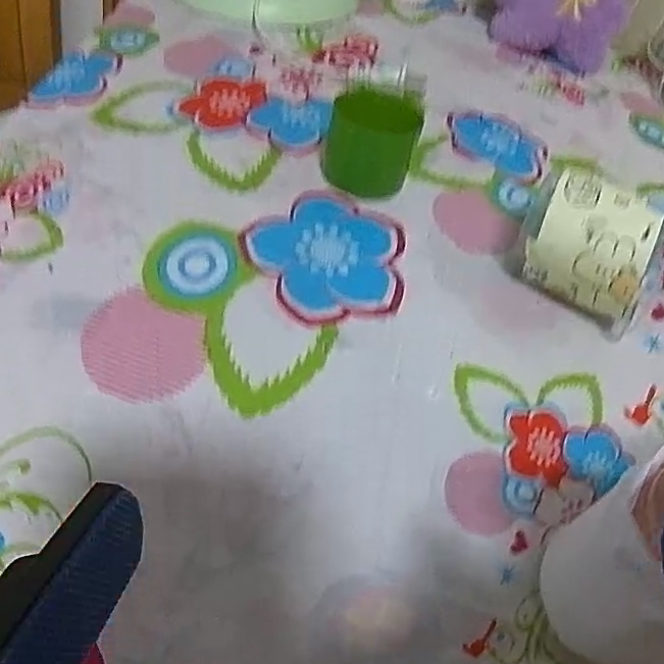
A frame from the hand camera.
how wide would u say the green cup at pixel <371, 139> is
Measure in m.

0.049 m

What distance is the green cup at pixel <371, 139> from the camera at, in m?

0.323 m

